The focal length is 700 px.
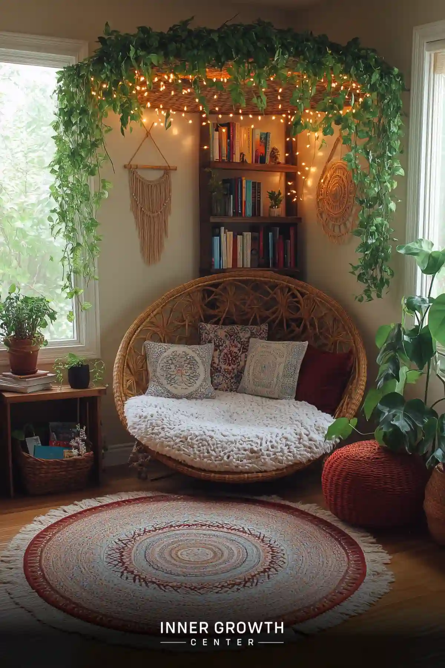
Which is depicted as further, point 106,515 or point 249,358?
point 249,358

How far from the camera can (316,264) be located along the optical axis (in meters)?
4.58

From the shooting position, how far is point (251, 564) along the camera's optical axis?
2838 mm

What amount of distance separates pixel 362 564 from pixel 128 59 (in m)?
2.52

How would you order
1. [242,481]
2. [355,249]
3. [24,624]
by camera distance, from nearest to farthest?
1. [24,624]
2. [242,481]
3. [355,249]

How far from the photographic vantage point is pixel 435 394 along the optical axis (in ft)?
12.1

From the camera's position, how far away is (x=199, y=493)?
12.0 feet

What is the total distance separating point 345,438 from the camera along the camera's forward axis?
3393mm

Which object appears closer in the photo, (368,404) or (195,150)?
(368,404)

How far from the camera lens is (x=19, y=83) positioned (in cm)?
389

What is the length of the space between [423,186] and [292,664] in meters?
2.51

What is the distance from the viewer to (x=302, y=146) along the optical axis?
459cm

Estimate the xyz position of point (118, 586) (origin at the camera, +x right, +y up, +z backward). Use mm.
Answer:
(-393, -951, -2650)

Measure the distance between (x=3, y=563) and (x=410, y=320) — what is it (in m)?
2.38

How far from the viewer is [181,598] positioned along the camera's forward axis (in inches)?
101

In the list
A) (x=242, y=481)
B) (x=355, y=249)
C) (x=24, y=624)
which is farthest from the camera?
(x=355, y=249)

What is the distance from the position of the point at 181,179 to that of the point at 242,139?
45 cm

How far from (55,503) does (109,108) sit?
7.29ft

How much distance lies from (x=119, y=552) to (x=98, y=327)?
1.61 meters

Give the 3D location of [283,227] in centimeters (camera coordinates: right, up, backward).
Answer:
(40, 70, -465)

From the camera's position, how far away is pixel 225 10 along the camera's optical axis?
14.3 feet

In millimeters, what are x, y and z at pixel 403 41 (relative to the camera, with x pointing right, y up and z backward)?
(971, 1567, -3775)

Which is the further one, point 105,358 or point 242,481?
point 105,358
